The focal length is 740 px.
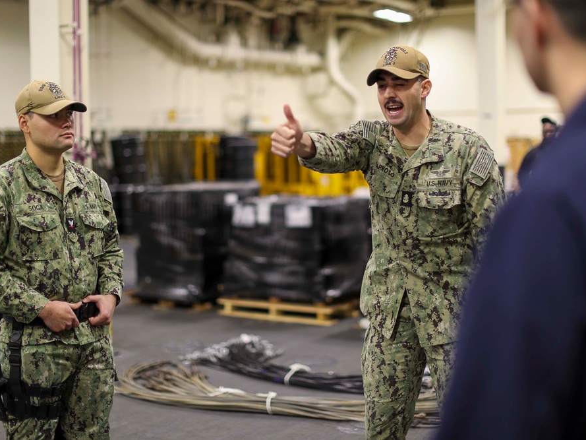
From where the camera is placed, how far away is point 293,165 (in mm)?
17141

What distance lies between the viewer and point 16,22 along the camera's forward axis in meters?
7.67

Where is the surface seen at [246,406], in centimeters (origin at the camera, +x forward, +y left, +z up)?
(559, 35, -140)

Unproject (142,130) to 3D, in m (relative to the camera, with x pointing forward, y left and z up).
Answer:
(17.22, 3.51, 2.07)

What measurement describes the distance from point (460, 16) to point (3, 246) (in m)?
19.2

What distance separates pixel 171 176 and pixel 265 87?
531 cm

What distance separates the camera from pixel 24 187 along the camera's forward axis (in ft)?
10.9

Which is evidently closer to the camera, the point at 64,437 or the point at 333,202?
the point at 64,437

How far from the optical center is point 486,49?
456 inches

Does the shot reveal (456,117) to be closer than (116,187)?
No

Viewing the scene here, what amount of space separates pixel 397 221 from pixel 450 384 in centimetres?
254

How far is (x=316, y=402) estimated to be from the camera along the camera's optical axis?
18.3 feet

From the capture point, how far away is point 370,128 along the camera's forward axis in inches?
144

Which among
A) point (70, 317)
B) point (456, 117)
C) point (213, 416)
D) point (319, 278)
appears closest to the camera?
point (70, 317)

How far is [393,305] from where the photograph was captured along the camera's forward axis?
135 inches

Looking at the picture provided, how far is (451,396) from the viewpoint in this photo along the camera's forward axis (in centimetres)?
97

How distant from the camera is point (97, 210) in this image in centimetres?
354

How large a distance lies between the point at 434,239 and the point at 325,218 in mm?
5278

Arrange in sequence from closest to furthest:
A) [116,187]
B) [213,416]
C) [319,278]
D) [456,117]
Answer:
[213,416]
[319,278]
[116,187]
[456,117]

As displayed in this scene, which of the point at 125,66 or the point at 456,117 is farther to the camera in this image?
the point at 456,117

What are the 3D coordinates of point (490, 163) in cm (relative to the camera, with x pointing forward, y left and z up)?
(342, -91, 26)

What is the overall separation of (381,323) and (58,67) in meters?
3.79

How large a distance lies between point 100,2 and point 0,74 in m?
10.6
